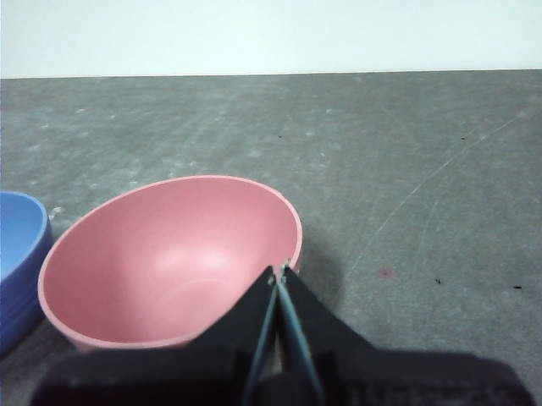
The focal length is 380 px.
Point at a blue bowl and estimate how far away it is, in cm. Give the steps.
Position in the image: (25, 227)
Edge pixels: (26, 194), (26, 330)
Size in the image = 330 − 194 = 136 px
Real size ≈ 9.5 cm
Distance = focal length × real size ÷ size in the image = 380 × 9.5 ÷ 136 = 26.5 cm
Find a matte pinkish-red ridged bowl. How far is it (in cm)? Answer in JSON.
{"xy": [161, 260], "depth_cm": 29.0}
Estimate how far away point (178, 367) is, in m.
0.055
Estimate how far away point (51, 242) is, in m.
0.261
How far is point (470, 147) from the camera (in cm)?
44.3
